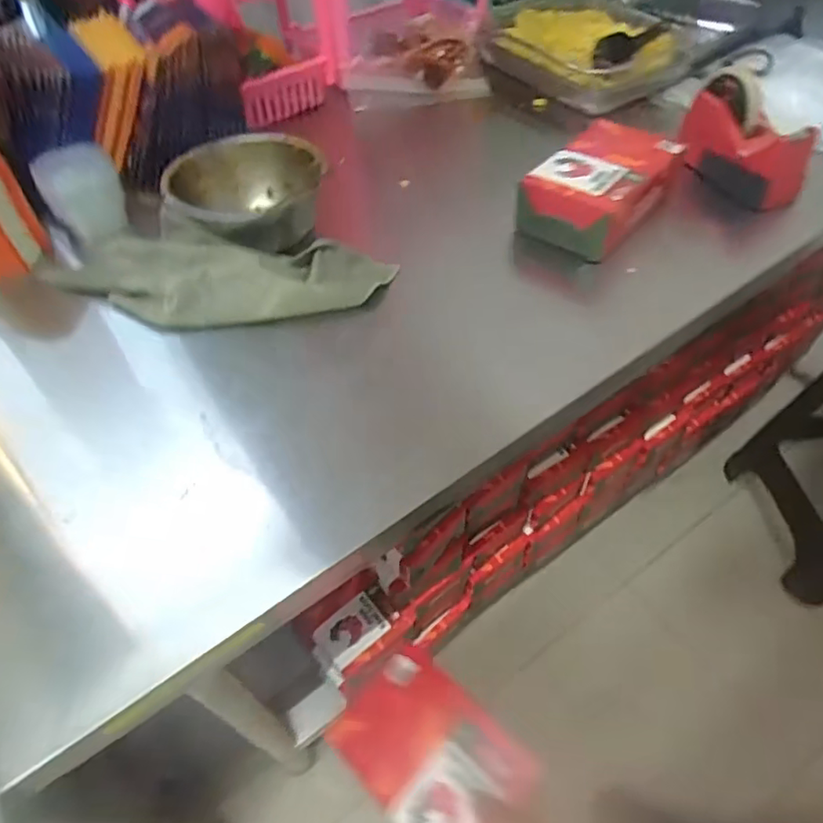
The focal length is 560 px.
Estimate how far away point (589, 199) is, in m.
0.603
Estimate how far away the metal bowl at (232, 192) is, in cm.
62.9
